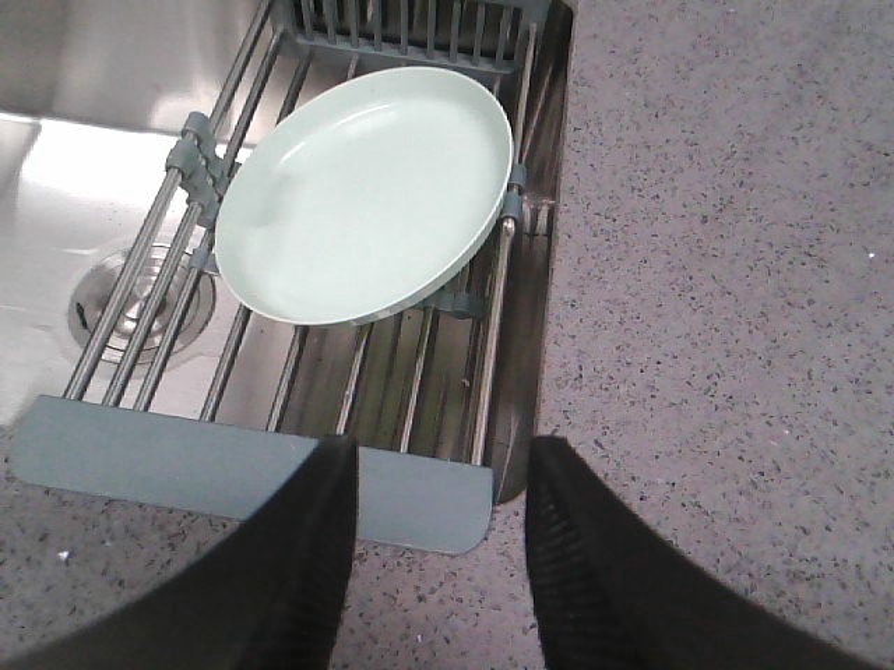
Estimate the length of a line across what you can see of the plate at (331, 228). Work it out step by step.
True span ≈ 18.1 cm
Endpoints: (244, 303), (489, 94)
Apparent span = √((489 − 244)² + (303 − 94)²) = 322 px
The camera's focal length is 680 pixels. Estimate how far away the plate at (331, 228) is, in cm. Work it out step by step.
Depth = focal length × true span / apparent span = 680 × 18.1 / 322 = 38.2 cm
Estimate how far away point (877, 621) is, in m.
0.260
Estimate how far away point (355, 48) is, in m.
0.505
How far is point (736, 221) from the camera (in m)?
0.353
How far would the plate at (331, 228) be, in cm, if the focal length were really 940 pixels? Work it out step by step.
Depth = focal length × true span / apparent span = 940 × 18.1 / 322 = 52.8 cm
